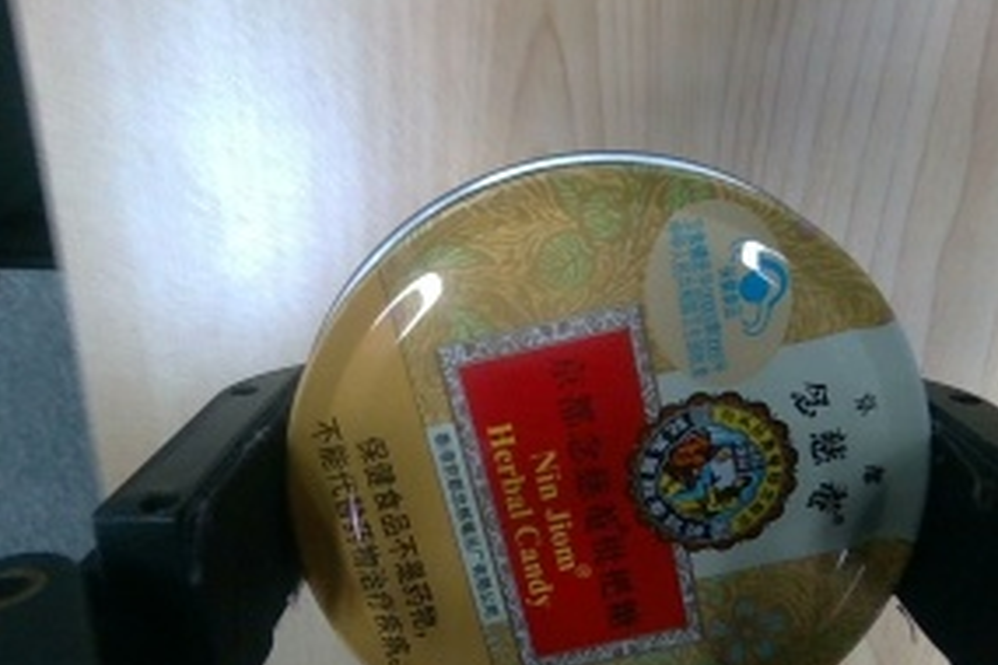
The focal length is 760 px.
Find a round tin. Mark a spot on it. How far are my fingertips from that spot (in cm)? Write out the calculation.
Where the fingertips would meet: pixel (573, 425), depth ≈ 11.2 cm
Round tin: pixel (611, 425), depth ≈ 7.7 cm
Ahead = object depth − fingertip depth = 7.7 − 11.2 = -3.5 cm
Right of the fingertips ≈ 0.1 cm
Down from the fingertips ≈ -0.2 cm
Total distance = √(ahead² + right² + down²) = √((-3.5)² + 0.1² + (-0.2)²) = 3.5 cm
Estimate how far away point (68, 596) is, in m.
0.063
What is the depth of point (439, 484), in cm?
7.9
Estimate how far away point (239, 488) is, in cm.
7.5
